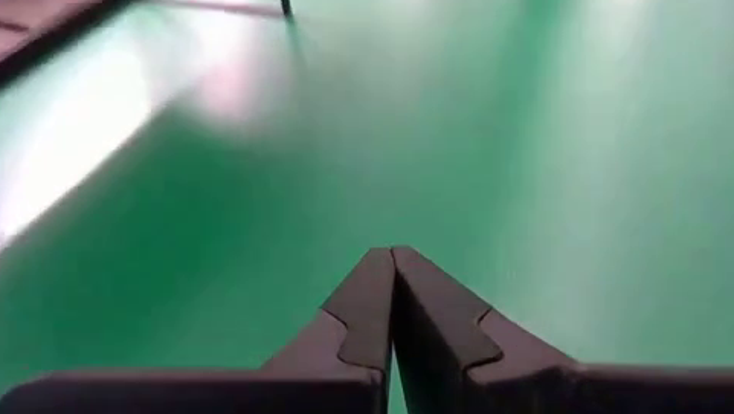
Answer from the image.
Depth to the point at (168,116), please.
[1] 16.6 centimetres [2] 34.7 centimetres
[2] 34.7 centimetres
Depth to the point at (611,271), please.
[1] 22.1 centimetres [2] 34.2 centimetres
[1] 22.1 centimetres
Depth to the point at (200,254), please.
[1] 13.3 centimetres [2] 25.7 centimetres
[2] 25.7 centimetres
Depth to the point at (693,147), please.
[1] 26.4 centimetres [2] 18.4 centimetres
[1] 26.4 centimetres
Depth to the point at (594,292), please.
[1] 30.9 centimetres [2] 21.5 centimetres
[2] 21.5 centimetres
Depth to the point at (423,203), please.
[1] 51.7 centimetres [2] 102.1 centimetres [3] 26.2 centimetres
[3] 26.2 centimetres
